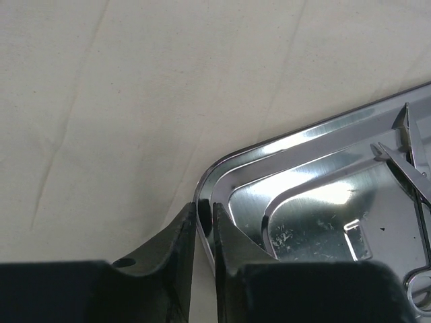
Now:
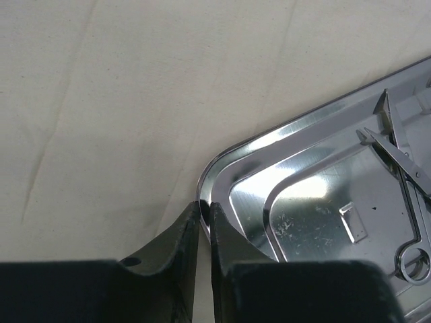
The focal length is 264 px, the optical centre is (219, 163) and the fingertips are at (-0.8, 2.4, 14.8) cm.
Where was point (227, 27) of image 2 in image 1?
[230, 38]
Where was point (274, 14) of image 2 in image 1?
[280, 23]
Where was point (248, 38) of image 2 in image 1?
[252, 49]
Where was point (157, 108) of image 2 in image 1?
[158, 120]
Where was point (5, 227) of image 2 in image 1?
[17, 232]
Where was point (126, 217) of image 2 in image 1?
[126, 227]
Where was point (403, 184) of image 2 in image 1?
[418, 206]
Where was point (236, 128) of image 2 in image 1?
[237, 139]
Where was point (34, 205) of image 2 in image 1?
[43, 212]
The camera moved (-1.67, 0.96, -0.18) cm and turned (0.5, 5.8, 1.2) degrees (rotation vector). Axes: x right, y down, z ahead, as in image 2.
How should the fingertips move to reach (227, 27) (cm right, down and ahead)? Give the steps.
Same point in image 1: (230, 38)
Lens distortion: small
Corrected for the turn = (230, 38) rotated by (-0.5, -5.8, -1.2) degrees = (201, 41)
Disparity in x = 201 - 227 = -26 px
Pixels from centre = 201 - 219 = -18 px
Depth = (focal length · move right - pixels from centre · move ahead) / disparity = (264 · (-1.67) - (-18) · (-0.18)) / (-26) = (-440.88 - 3.24) / (-26) = -444.12 / (-26) = 17.1 cm
Right of the camera = (x - centre x) · depth / focal length = (227 - 219) · 17.1 / 264 = 0.5 cm
Down from the camera = (y - centre y) · depth / focal length = (27 - 163) · 17.1 / 264 = -8.8 cm
From the fingertips = (right, down, depth) - fingertips = (0.5, -8.8, 17.1) - (-0.8, 2.4, 14.8) = (1.3, -11.2, 2.3) cm
Would closing now pinch that exact spot? no
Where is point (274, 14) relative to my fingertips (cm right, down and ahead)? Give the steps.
Same point in image 1: (280, 23)
Lens distortion: small
Corrected for the turn = (280, 23) rotated by (-0.5, -5.8, -1.2) degrees = (249, 27)
Disparity in x = 249 - 274 = -25 px
Pixels from centre = 249 - 219 = 30 px
Depth = (focal length · move right - pixels from centre · move ahead) / disparity = (264 · (-1.67) - 30 · (-0.18)) / (-25) = (-440.88 - (-5.4)) / (-25) = -435.48 / (-25) = 17.4 cm
Right of the camera ≈ 3.6 cm
Down from the camera ≈ -10.0 cm
From the fingertips = (right, down, depth) - fingertips = (3.6, -10.0, 17.4) - (-0.8, 2.4, 14.8) = (4.4, -12.4, 2.6) cm
Would closing now pinch that exact spot? no
